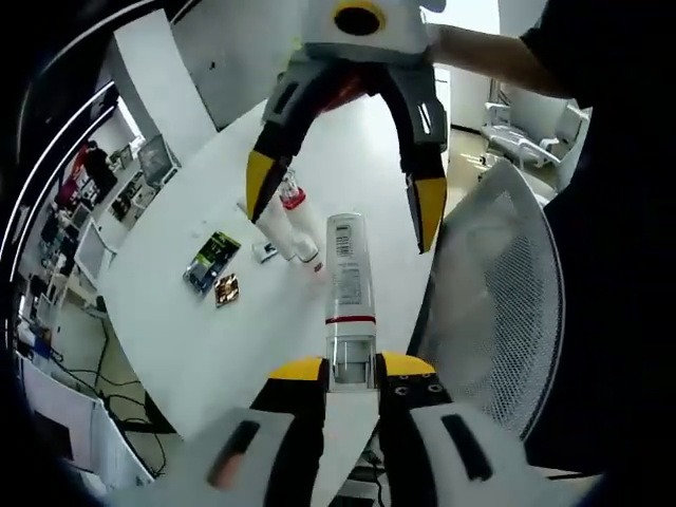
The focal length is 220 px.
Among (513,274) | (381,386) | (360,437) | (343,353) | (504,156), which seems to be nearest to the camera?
(381,386)

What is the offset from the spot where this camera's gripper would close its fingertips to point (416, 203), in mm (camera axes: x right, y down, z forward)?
(47, -80, 2)

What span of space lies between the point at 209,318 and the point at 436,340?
1.399ft

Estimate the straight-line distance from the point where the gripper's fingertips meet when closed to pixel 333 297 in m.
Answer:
0.025

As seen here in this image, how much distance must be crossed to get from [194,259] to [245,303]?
0.222 meters

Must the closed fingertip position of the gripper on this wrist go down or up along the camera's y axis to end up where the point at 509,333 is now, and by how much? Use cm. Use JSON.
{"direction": "down", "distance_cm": 3.7}

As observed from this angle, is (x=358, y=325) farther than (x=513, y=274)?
No

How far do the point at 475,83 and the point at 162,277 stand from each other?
271.0cm

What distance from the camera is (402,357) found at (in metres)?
0.099

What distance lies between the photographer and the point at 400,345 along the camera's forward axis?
0.309m

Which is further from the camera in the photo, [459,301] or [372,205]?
[372,205]

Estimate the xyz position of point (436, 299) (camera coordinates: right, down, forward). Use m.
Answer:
(0.158, 0.077, 0.344)

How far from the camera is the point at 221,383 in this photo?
31.1 centimetres

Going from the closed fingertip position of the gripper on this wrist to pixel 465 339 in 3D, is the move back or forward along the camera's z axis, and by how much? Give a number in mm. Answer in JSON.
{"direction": "forward", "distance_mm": 125}

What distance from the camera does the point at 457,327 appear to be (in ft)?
0.904

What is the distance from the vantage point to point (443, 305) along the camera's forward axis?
32.7 centimetres

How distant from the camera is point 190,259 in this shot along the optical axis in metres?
0.487

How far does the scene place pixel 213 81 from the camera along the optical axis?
2.159 metres

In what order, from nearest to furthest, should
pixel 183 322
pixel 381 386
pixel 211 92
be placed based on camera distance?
pixel 381 386 → pixel 183 322 → pixel 211 92

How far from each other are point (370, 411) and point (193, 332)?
1.239 feet

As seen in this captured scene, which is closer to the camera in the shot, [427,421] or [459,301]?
[427,421]

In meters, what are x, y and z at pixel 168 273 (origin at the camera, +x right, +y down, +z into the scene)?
(-0.483, 0.054, 0.480)

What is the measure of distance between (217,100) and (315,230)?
12.097 ft

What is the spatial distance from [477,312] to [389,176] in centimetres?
37.5

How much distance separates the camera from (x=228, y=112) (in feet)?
8.735

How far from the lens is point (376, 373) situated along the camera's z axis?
0.337ft

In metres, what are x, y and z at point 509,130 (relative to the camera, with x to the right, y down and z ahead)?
(1.326, -0.974, 1.182)
